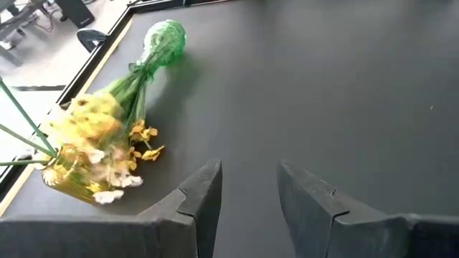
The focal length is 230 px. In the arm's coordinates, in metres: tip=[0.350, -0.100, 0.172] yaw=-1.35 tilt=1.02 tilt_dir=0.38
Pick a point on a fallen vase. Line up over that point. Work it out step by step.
Fallen vase: at (164, 39)
Going straight down, the gripper lands at: (283, 246)
Gap right in the picture ≈ -0.163 m
Gap up in the picture ≈ 0.340 m
Picture right, in the arm's axes = (cos(yaw), sin(yaw)) = (cos(-1.35), sin(-1.35)) = (0.219, -0.976)
Picture up, in the arm's axes = (-sin(yaw), cos(yaw)) = (0.976, 0.219)
Move = gap right * picture right + gap up * picture up = -0.163 * (0.219, -0.976) + 0.340 * (0.976, 0.219) = (0.296, 0.234) m
New position = tip + move = (0.350, -0.100) + (0.296, 0.234) = (0.646, 0.134) m
Distance to move = sqrt(0.296^2 + 0.234^2) = 0.377 m
Lined up before moving (within 0.02 m)? 0.377 >= 0.02, so no
